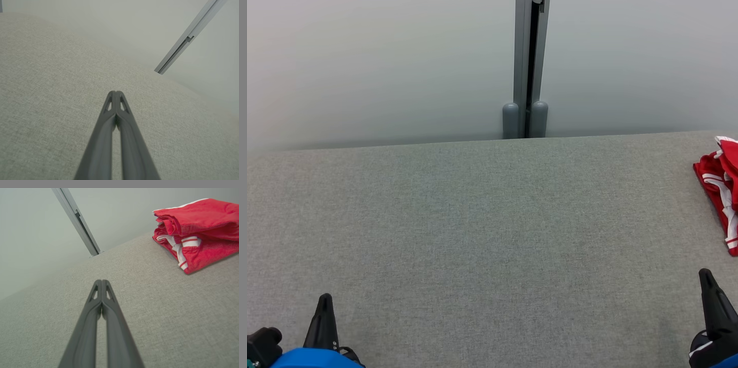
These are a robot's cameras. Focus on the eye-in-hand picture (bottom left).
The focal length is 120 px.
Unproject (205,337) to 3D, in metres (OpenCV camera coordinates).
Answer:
(0.103, 0.071, 0.158)

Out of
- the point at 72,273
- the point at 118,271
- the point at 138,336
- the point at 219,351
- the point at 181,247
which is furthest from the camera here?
the point at 72,273

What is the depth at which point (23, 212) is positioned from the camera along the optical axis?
0.544 metres

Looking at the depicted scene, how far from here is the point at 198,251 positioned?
22.7cm

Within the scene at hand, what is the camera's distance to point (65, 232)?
25.08 inches

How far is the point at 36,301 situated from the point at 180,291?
37.2cm

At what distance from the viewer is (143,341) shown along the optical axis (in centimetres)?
17.3

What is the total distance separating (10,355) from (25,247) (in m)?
0.642

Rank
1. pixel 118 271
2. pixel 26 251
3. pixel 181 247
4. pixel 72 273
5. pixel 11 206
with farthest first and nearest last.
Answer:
pixel 26 251 > pixel 11 206 > pixel 72 273 > pixel 118 271 > pixel 181 247

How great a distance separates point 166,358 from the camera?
15.4 centimetres

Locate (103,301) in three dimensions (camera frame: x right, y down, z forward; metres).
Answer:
(-0.011, 0.015, 0.077)

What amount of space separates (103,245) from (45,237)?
0.336 meters

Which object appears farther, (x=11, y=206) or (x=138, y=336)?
(x=11, y=206)

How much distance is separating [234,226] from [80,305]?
0.982 feet

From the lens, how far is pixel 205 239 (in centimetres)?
23.9

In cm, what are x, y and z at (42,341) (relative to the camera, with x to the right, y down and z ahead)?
(-15.3, 12.6, 22.3)

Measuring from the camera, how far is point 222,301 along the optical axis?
0.182 m

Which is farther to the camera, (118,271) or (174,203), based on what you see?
(174,203)

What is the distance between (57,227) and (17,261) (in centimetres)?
37.2

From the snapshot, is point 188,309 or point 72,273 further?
point 72,273

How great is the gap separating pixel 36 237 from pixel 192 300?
766mm

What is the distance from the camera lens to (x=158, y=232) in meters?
0.355

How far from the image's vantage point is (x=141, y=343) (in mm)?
172
